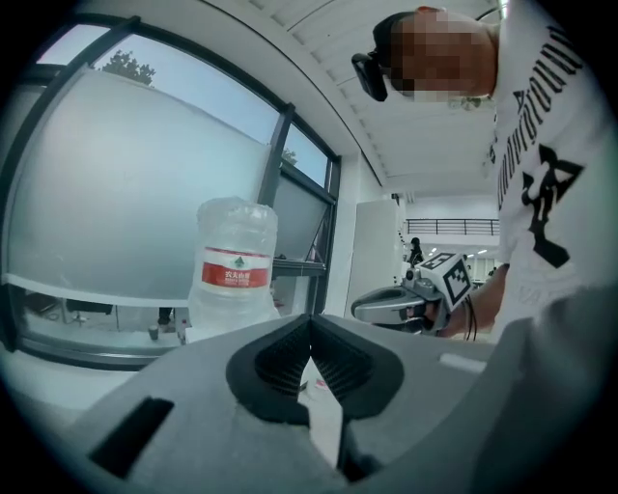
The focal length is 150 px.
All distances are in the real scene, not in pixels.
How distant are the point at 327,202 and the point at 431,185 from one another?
2028mm

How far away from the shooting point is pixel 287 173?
3.759 feet

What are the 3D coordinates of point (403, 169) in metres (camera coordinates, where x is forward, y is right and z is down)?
(2.146, 1.667, -1.350)

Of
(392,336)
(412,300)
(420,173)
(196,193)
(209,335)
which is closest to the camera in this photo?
(392,336)

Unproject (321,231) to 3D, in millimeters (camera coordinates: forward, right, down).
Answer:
(1743, 147, -173)

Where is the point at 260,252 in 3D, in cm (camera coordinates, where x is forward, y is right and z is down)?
(42.2, -14.5, 2.1)

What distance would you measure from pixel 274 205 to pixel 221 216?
2.875 feet

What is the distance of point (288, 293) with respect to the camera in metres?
1.833

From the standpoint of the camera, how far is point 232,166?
862mm

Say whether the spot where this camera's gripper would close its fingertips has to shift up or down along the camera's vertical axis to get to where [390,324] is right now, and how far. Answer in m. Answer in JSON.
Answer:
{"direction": "down", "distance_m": 0.066}

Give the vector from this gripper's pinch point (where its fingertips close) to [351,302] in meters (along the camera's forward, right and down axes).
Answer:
(1.290, 0.422, 0.532)

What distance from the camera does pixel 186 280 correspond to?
0.709 meters

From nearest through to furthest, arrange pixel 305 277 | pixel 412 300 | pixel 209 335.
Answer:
1. pixel 412 300
2. pixel 209 335
3. pixel 305 277

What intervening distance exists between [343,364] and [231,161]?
1156 mm

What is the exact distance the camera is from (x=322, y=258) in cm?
168.0

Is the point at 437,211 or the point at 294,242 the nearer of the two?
the point at 294,242

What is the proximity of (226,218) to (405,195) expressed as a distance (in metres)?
8.543

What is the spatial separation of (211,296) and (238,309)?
0.084m

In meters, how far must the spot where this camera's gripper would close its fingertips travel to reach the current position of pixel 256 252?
0.342

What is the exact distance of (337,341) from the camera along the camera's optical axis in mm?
69

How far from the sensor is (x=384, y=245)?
1299 mm

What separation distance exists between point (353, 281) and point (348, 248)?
0.353 metres

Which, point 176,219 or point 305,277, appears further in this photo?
point 305,277

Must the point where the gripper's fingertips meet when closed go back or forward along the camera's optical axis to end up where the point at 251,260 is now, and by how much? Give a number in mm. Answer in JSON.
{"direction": "forward", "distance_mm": 287}

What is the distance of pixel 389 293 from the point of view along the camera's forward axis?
0.224 m

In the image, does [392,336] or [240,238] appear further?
[240,238]

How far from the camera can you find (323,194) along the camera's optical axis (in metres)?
1.517
